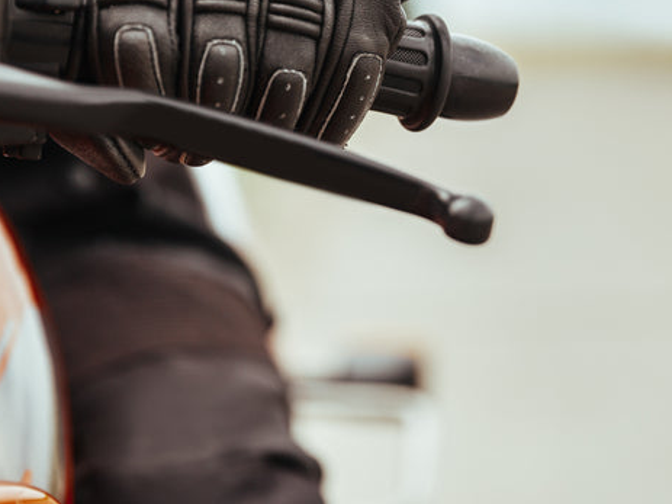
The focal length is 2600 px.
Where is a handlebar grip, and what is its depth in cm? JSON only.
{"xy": [444, 77], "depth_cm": 88.3}
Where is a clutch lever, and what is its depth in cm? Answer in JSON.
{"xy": [199, 138], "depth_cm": 72.0}
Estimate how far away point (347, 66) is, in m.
0.819
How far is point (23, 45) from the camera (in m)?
0.795
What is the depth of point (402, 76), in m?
0.876
